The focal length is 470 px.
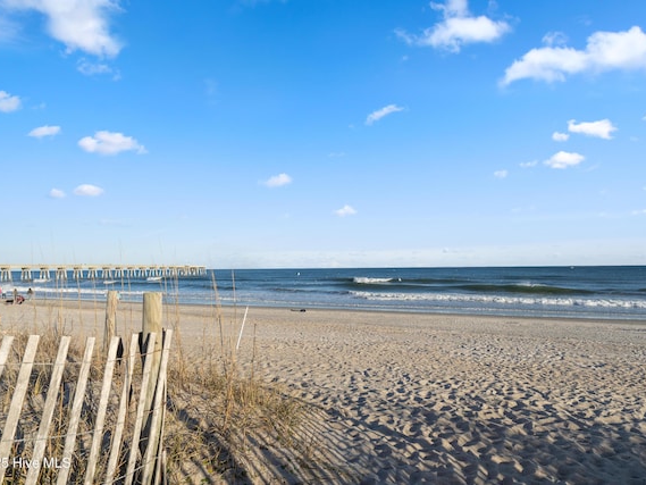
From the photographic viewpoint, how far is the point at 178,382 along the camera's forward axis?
223 inches

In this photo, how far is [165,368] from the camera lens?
3448 mm

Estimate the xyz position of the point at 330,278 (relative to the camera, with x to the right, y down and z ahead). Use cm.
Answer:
(119, 543, 6924)

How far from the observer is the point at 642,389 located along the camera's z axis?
729 centimetres

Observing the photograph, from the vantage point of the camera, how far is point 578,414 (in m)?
5.86

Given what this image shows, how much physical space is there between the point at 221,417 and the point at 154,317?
1597 mm

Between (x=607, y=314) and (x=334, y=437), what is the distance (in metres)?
22.1

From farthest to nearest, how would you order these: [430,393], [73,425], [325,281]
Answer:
[325,281] > [430,393] > [73,425]

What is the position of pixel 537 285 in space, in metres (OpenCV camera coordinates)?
(20.63, 4.18, 44.61)

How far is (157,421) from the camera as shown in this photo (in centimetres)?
343

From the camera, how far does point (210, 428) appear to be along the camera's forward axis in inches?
181

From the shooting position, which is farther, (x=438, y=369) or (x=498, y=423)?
(x=438, y=369)

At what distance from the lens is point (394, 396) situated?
6.67 meters

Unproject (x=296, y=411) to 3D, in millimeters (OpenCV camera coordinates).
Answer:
(-310, 2023, 5586)

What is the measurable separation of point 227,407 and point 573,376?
6.43 meters

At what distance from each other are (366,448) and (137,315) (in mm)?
17836

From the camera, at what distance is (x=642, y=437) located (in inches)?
198

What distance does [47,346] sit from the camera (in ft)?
21.1

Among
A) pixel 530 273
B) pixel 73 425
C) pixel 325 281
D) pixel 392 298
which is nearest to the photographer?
pixel 73 425

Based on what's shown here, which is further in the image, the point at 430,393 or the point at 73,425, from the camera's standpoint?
the point at 430,393

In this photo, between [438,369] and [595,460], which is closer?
[595,460]

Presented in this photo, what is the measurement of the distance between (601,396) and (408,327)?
385 inches

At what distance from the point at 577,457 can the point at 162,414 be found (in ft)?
12.8
